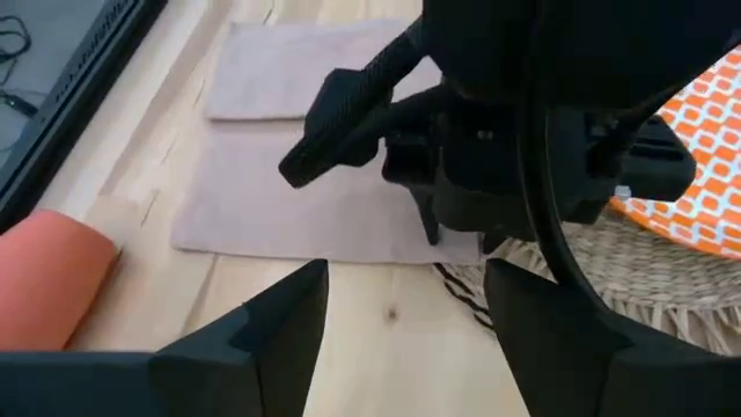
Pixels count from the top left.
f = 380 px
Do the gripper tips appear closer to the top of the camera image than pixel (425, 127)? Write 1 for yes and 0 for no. 0.
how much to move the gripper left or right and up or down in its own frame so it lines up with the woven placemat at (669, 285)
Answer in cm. Shift 18 cm to the right and 7 cm down.
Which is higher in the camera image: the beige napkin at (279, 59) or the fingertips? The beige napkin at (279, 59) is higher in the camera image.
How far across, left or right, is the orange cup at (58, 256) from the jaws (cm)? About 22 cm to the left, I think.
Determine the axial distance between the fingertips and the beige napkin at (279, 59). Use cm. About 30 cm along the axis.
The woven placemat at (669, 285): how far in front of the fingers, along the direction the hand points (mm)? Estimated 113 mm.
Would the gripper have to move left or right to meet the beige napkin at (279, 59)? left
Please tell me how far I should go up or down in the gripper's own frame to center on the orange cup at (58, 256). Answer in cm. The up/down offset of the orange cup at (58, 256) from the tool axis, in the end effector's frame, is 6 cm down.
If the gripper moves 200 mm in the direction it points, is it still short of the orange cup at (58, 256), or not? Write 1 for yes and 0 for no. 0
